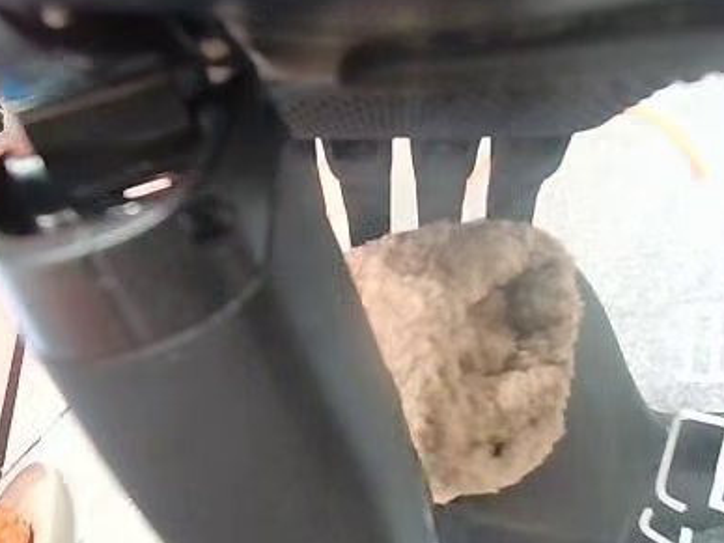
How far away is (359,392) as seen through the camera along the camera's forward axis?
0.215 ft

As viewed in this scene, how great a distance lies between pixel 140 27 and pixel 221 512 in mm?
51

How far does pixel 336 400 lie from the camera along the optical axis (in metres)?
0.062

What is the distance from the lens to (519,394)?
0.128 m

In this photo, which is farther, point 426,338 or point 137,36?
point 426,338

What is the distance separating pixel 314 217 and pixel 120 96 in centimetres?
2.1

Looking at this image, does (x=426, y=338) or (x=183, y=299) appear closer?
(x=183, y=299)

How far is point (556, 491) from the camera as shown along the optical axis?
0.159 m

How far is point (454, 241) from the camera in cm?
12.8

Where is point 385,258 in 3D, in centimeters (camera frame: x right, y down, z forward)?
(0.6, -0.3, 13.3)

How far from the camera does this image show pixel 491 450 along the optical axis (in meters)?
0.128

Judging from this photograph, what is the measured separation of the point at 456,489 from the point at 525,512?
2.03 inches

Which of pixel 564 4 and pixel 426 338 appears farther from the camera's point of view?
pixel 426 338

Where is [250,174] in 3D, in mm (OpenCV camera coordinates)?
(-10, -9, 54)

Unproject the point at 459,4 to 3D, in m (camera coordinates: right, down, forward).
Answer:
(0.009, -0.023, 0.049)

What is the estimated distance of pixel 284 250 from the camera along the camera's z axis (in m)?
0.055

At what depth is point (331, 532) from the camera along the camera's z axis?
6.8cm

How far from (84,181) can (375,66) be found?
31 millimetres

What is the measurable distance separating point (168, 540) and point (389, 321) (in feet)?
0.228

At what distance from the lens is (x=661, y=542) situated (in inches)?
5.18

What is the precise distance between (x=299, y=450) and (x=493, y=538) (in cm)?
13.6
